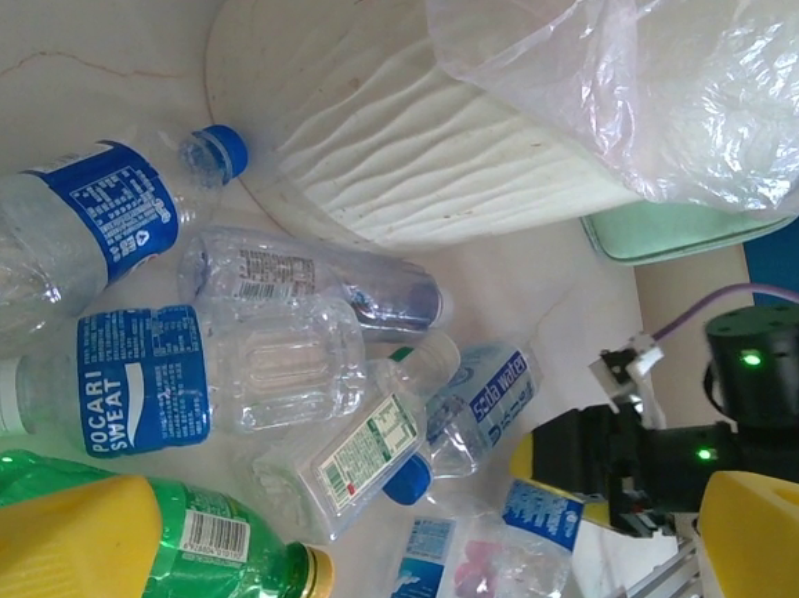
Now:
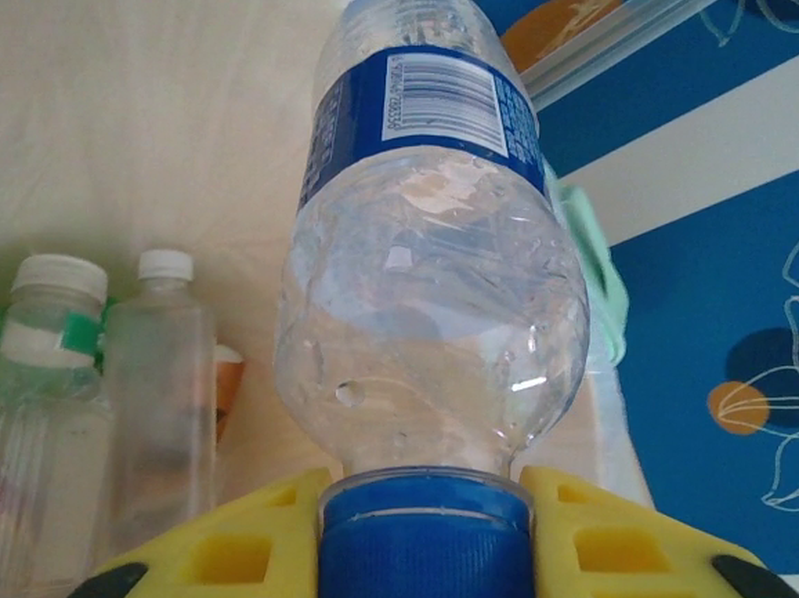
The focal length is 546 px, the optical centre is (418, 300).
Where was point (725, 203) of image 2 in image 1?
out of view
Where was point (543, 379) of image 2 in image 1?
moved
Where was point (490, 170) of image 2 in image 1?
moved
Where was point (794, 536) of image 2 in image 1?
out of view
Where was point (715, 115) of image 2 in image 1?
out of view
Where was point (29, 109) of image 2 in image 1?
out of view
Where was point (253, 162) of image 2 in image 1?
out of view
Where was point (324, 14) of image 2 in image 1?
out of view
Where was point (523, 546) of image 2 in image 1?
on the gripper
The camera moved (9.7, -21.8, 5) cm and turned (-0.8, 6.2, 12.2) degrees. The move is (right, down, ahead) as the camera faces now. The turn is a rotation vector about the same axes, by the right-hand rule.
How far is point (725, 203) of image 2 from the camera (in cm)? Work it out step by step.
Match in image 1: out of view, so can't triangulate
Depth ≈ 61.2 cm
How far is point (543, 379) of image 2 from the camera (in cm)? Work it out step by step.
Match in image 1: it moved, so can't triangulate
Depth ≈ 8.9 cm
